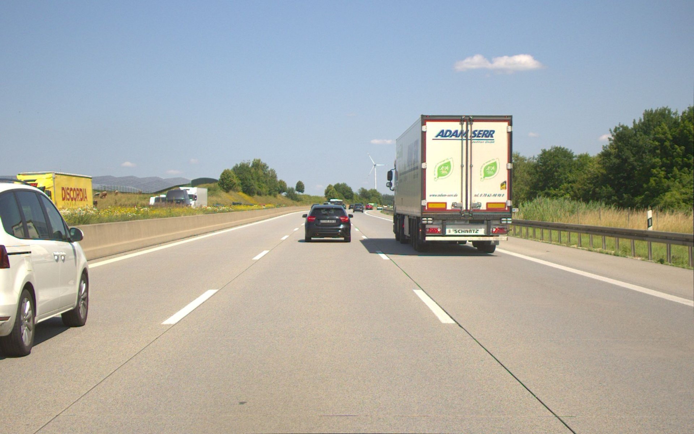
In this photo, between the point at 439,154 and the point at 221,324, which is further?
the point at 439,154

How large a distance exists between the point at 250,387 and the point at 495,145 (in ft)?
82.1

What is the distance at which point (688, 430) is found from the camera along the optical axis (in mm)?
8270

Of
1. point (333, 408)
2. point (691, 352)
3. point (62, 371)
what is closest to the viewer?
point (333, 408)

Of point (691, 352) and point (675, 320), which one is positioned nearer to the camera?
point (691, 352)

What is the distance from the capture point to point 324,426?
323 inches

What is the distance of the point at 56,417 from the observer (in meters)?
8.69

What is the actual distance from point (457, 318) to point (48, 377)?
6659 mm

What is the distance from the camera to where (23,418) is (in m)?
8.55

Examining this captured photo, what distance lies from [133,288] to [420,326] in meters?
7.69

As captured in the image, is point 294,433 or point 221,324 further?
point 221,324

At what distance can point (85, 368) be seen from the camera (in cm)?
1101

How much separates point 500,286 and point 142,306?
713cm

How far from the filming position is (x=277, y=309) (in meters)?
17.1

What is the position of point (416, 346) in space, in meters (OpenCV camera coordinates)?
(0.74, 1.38, 12.87)

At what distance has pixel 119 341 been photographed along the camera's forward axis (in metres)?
13.2

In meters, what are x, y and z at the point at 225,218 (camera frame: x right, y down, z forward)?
(-6.38, 0.33, 66.22)

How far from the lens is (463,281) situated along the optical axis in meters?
23.2

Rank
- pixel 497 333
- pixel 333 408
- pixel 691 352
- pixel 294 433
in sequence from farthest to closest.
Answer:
pixel 497 333 → pixel 691 352 → pixel 333 408 → pixel 294 433

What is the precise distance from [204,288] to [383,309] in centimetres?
488

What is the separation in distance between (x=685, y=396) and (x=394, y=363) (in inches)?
112

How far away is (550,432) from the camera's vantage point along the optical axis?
8.17 m

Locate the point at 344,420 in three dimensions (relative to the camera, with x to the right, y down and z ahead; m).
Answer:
(0.00, 1.43, 8.60)
